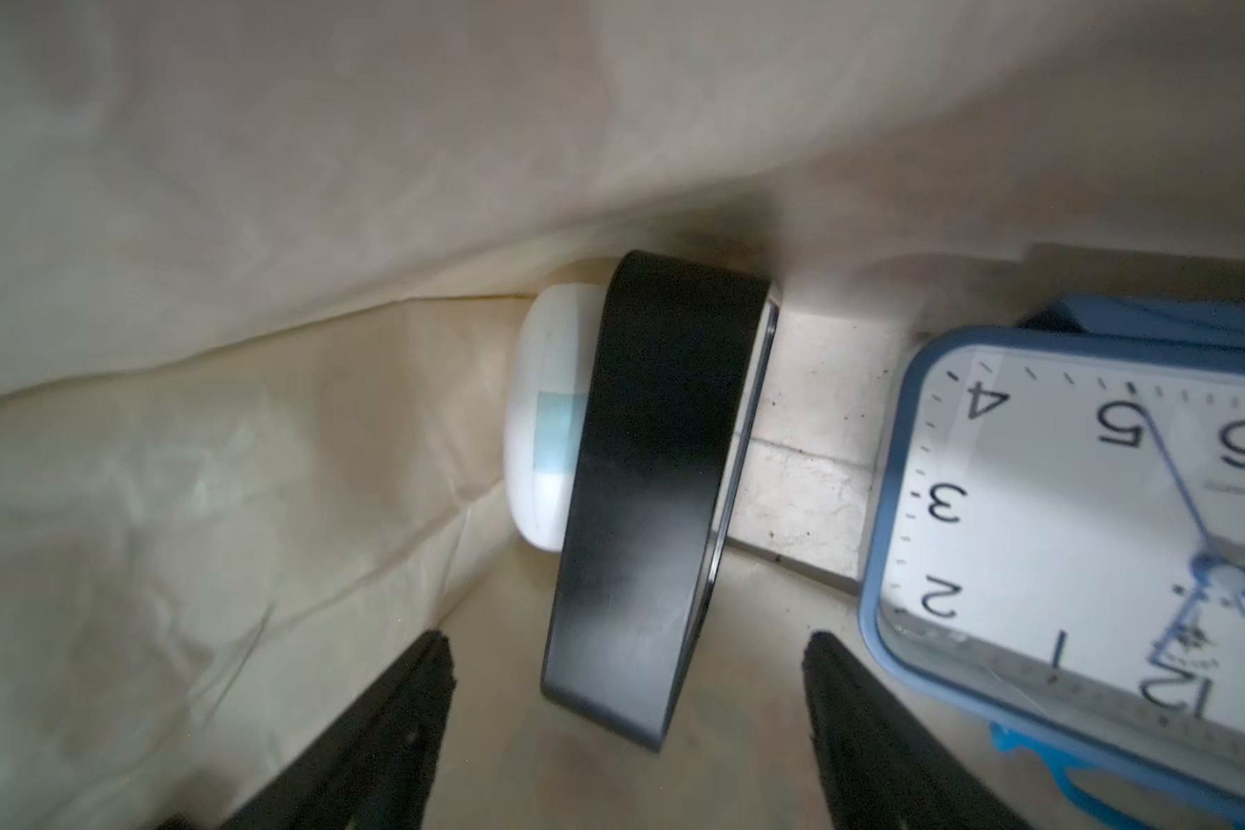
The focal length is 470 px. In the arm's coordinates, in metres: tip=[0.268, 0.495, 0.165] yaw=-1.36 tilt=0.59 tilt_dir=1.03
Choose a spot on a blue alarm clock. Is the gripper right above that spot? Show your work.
Blue alarm clock: at (1093, 580)
Going straight down, the gripper lands at: (689, 593)
Error right in the picture ≈ 0.093 m
Error up in the picture ≈ 0.007 m
Picture right, in the arm's axes = (cos(yaw), sin(yaw)) = (cos(-1.36), sin(-1.36)) = (0.209, -0.978)
Picture up, in the arm's axes = (-sin(yaw), cos(yaw)) = (0.978, 0.209)
Move = error right × picture right + error up × picture up = 0.093 × (0.209, -0.978) + 0.007 × (0.978, 0.209) = (0.026, -0.089) m
New position = tip + move = (0.268, 0.495) + (0.026, -0.089) = (0.294, 0.406) m
Distance to move = √(0.026² + (-0.089)²) = 0.093 m
Lined up (within 0.02 m)? 0.093 ≥ 0.02, so no
